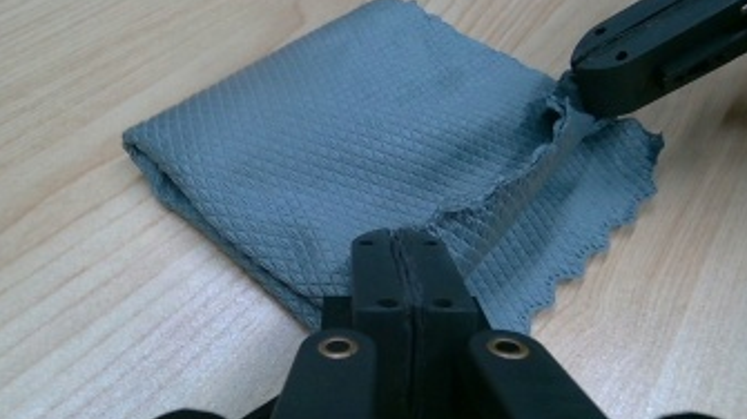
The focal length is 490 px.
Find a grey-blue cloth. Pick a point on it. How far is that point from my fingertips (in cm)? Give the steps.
Where the fingertips would meet: pixel (387, 275), depth ≈ 11.4 cm
Grey-blue cloth: pixel (386, 128), depth ≈ 12.6 cm
Ahead = object depth - fingertip depth = 12.6 - 11.4 = 1.2 cm
Right of the fingertips ≈ 0.1 cm
Down from the fingertips ≈ -3.7 cm
Straight-line distance = √(ahead² + right² + down²) = √(1.2² + 0.1² + (-3.7)²) = 3.9 cm
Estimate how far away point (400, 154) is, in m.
0.12
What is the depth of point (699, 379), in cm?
12.3
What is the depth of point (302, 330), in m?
0.11
